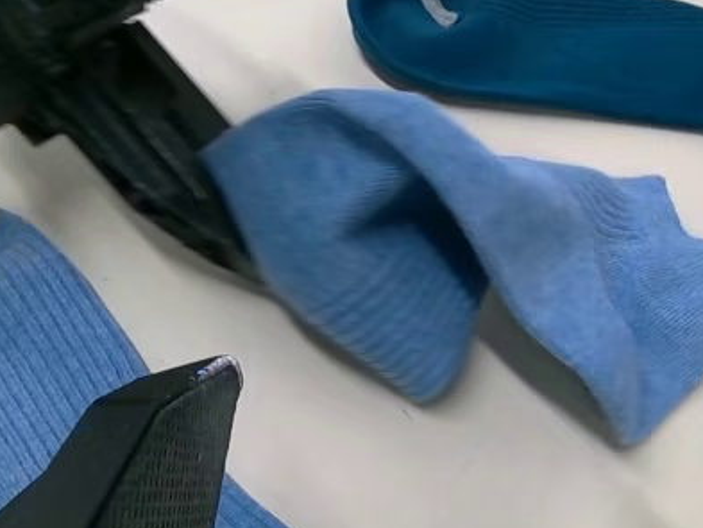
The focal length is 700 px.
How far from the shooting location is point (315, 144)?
0.17 meters

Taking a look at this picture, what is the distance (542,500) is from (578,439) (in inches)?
0.78

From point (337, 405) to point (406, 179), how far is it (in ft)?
0.20

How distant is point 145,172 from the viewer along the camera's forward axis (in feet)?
0.60

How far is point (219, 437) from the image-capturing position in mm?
96

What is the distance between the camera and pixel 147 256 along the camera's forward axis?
211 mm

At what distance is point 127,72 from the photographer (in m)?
0.19

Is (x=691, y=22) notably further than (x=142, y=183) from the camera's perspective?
Yes

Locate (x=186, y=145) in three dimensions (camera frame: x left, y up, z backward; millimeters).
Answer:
(41, 30, -188)

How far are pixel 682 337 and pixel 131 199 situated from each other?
152 mm

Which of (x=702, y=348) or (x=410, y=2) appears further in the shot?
(x=410, y=2)

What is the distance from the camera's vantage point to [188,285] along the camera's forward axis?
0.20 metres

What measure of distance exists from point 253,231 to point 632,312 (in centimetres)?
10.4

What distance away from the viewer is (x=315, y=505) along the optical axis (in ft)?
0.53

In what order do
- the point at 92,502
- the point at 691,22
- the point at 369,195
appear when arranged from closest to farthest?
the point at 92,502
the point at 369,195
the point at 691,22

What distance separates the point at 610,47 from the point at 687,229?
8.6 cm

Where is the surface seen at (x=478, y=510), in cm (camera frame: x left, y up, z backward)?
(-3.0, -5.9, -16.1)

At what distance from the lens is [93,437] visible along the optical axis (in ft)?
0.24

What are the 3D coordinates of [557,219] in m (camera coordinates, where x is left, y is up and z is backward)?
(-0.052, 0.011, -0.174)

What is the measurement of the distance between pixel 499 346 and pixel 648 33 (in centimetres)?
15.5

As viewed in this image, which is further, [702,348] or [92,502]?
[702,348]

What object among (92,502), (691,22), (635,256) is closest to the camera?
(92,502)

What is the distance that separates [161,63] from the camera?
19.5 centimetres
